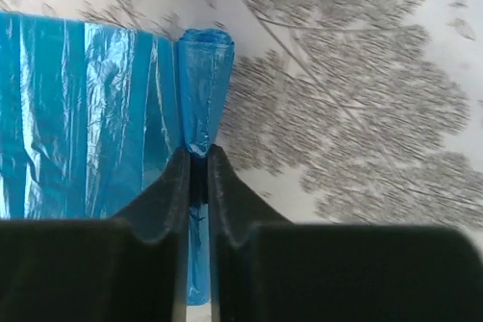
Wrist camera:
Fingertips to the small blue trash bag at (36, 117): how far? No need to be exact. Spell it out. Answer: Seven centimetres
